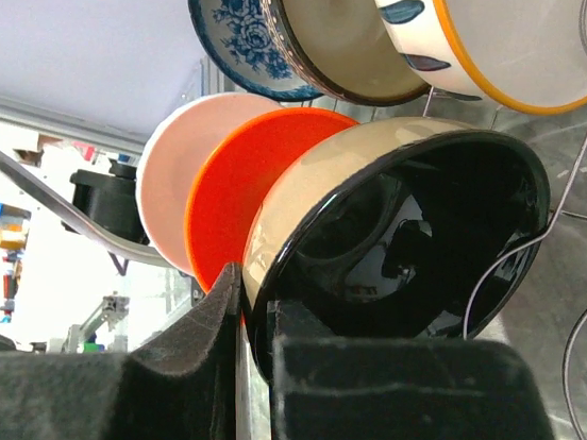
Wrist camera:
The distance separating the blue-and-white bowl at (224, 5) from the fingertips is 210 millimetres.
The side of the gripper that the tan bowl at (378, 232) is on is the right.
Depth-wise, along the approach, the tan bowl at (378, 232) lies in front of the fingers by 26 millimetres.
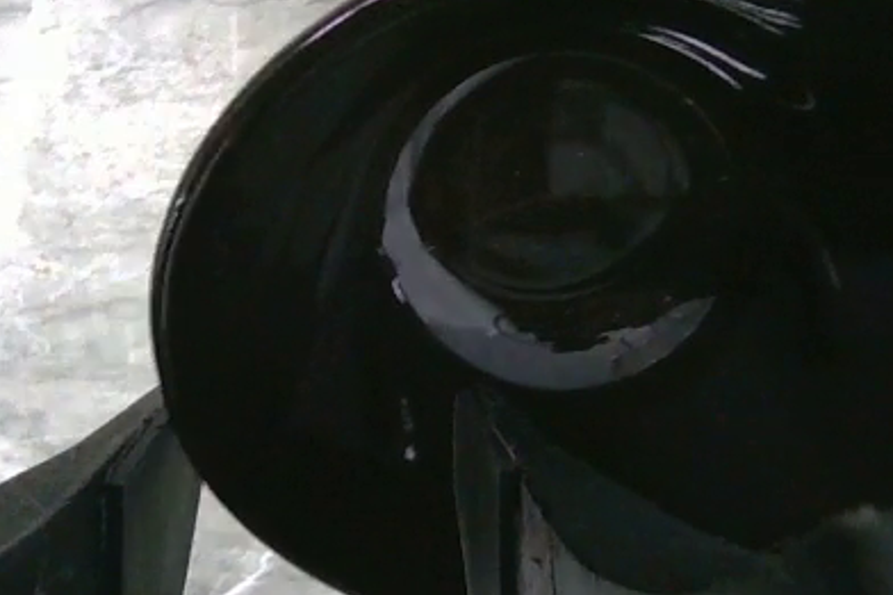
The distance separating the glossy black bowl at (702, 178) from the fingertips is 68 millimetres.
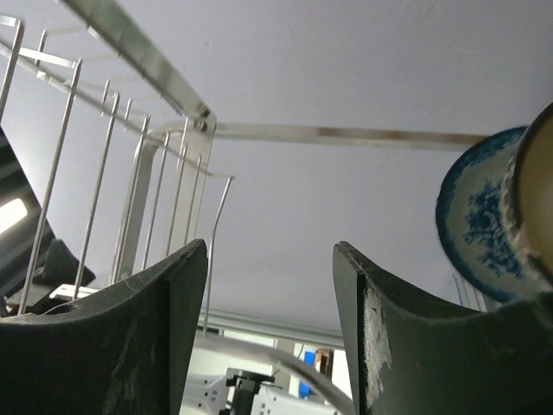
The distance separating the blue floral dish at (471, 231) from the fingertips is 176 millimetres.
